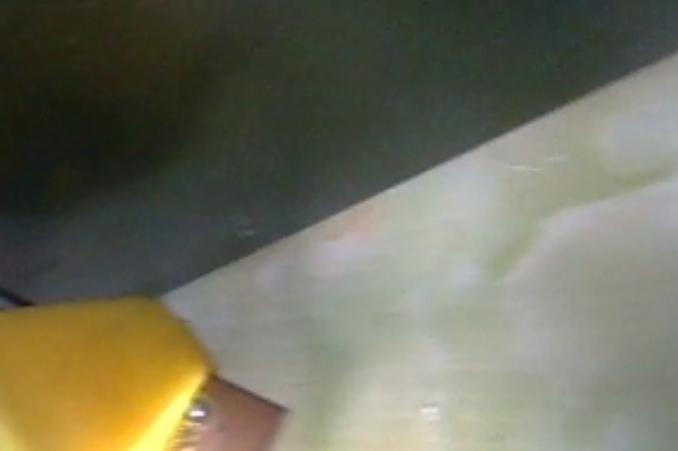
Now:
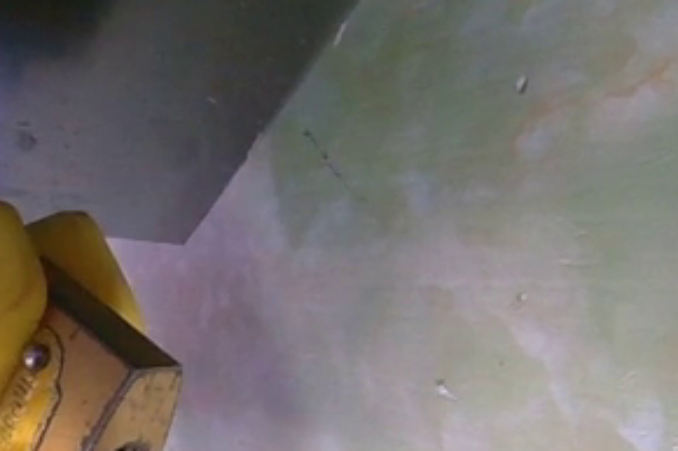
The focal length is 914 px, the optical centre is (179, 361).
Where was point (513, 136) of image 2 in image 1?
[251, 271]
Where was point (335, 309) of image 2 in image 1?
hidden
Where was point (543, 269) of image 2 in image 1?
[276, 387]
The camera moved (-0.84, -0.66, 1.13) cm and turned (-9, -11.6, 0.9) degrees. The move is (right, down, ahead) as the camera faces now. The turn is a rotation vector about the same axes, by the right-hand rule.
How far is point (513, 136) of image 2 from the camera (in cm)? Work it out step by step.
In image 1: (251, 271)
Lens distortion: small
Corrected for the turn = (251, 271) rotated by (9, 11.6, -0.9) degrees = (446, 113)
Parallax in x = 446 - 513 = -67 px
Pixels from centre = 446 - 179 = 267 px
Depth = (focal length * move right - pixels from centre * move ahead) / parallax = (914 * (-0.84) - 267 * 1.13) / (-67) = (-767.76 - 301.71) / (-67) = -1069.47 / (-67) = 16.0 cm
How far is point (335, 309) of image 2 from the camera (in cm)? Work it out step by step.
In image 1: hidden, so can't triangulate
Depth by eye ~ 20.8 cm
